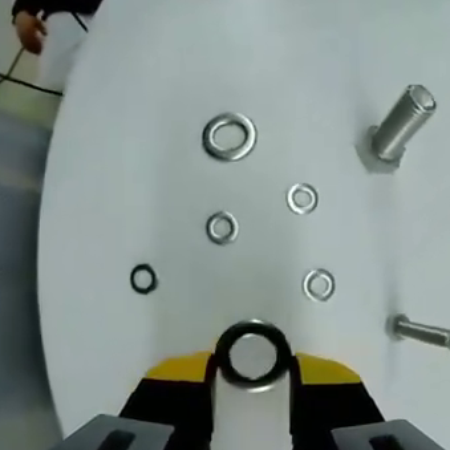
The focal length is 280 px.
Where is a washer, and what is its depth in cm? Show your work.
Pixel: (222, 121)
Endpoints: (203, 137), (255, 137)
Span in the image = 255 − 203 = 52 px
Actual span ≈ 3.4 cm
Depth = focal length × actual span ÷ span in the image = 280 × 3.4 ÷ 52 = 18.3 cm
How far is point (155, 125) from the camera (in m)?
0.185
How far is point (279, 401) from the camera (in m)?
0.147
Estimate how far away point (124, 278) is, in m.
0.166
